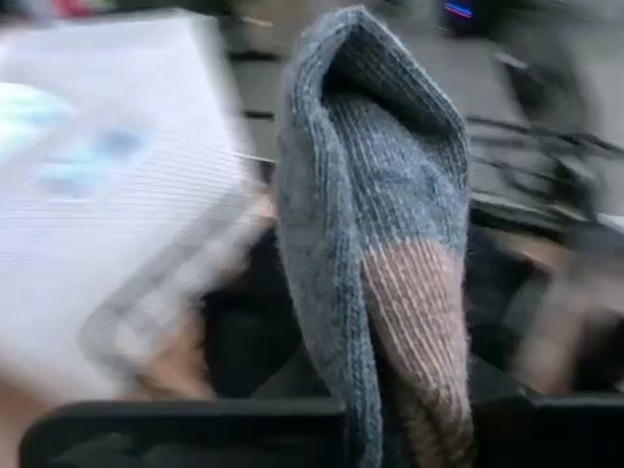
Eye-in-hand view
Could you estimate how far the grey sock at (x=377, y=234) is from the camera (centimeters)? 7.9
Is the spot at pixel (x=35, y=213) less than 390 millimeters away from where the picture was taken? Yes
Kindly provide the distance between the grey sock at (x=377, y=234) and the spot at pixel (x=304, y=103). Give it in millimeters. 28
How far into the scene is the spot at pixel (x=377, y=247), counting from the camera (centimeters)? 7.8
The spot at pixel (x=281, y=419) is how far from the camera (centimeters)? 3.5
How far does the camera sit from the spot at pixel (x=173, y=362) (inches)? 15.4
